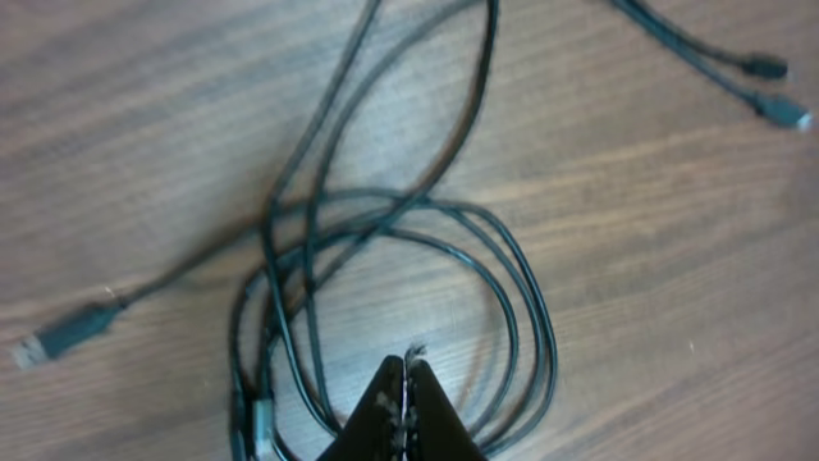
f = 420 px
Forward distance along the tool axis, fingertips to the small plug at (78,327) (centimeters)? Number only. 8.4
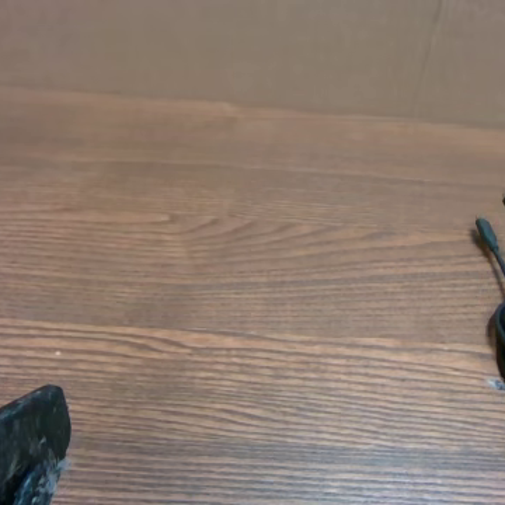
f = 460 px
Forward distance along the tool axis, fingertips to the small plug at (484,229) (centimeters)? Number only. 27.8
